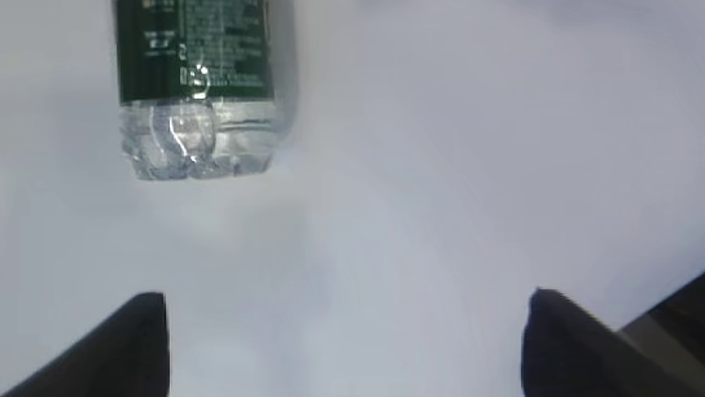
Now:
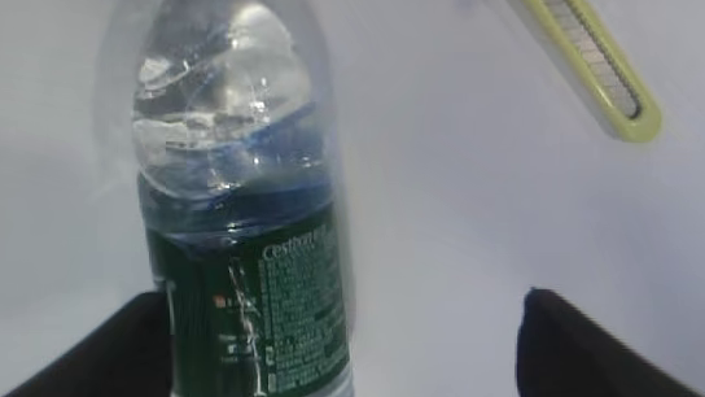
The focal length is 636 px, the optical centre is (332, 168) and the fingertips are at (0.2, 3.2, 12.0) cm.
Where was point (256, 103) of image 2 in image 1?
out of view
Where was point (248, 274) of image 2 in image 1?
out of view
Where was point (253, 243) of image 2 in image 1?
out of view
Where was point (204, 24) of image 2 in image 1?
out of view
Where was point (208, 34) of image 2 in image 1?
out of view
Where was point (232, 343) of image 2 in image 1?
[154, 38]
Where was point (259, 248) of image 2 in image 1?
out of view
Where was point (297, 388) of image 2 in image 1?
[206, 87]
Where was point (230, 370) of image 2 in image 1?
[151, 63]
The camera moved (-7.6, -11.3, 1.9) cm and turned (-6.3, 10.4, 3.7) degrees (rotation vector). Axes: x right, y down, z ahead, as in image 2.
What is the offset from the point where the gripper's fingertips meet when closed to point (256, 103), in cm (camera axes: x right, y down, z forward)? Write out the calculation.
In image 1: out of view, so can't triangulate
Estimated depth ≈ 18.4 cm
Right of the camera = (x - centre x) * depth / focal length = (256 - 332) * 18.4 / 636 = -2.2 cm
Down from the camera = (y - centre y) * depth / focal length = (103 - 168) * 18.4 / 636 = -1.9 cm
Offset = (right, down, depth) - fingertips = (-2.2, -1.9, 18.4) - (0.2, 3.2, 12.0) = (-2.4, -5.1, 6.4) cm
Between the fingers? no
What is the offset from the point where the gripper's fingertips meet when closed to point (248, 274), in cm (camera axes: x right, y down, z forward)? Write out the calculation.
In image 1: out of view, so can't triangulate
Estimated depth ≈ 17.9 cm
Right of the camera = (x - centre x) * depth / focal length = (248 - 332) * 17.9 / 636 = -2.4 cm
Down from the camera = (y - centre y) * depth / focal length = (274 - 168) * 17.9 / 636 = 3.0 cm
Offset = (right, down, depth) - fingertips = (-2.4, 3.0, 17.9) - (0.2, 3.2, 12.0) = (-2.6, -0.2, 5.9) cm
Between the fingers? no
